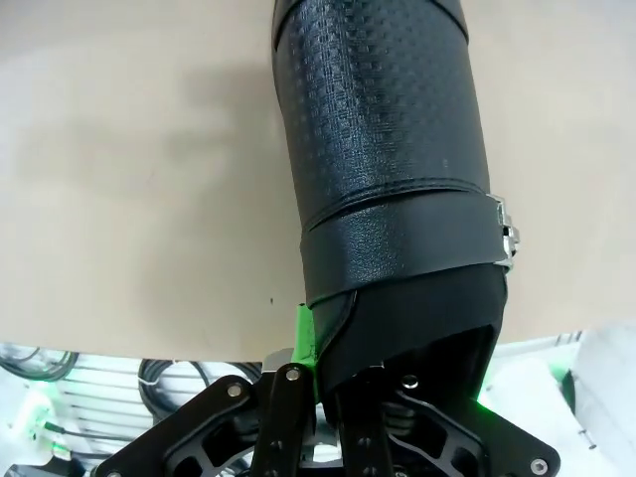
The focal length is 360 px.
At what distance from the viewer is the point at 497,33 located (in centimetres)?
17.2

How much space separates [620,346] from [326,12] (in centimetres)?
182.0

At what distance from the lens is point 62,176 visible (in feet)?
0.592

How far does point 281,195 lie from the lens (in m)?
0.201

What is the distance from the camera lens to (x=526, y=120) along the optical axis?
19.5cm

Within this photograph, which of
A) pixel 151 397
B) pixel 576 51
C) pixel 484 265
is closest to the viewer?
pixel 484 265

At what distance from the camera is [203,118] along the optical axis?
18.0 cm

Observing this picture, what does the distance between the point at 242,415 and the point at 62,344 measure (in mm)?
227

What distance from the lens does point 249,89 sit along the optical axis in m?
0.176

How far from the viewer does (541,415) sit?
381 millimetres

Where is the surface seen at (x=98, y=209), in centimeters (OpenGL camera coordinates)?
(-13.5, 2.4, -19.2)

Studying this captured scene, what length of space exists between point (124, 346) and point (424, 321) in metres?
0.228

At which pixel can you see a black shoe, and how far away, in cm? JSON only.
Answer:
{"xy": [383, 149], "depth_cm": 9.4}

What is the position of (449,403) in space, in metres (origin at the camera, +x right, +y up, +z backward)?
(0.035, -0.042, -0.087)

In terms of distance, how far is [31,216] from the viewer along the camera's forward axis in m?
0.187

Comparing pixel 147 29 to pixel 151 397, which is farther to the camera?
pixel 151 397

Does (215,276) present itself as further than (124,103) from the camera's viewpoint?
Yes
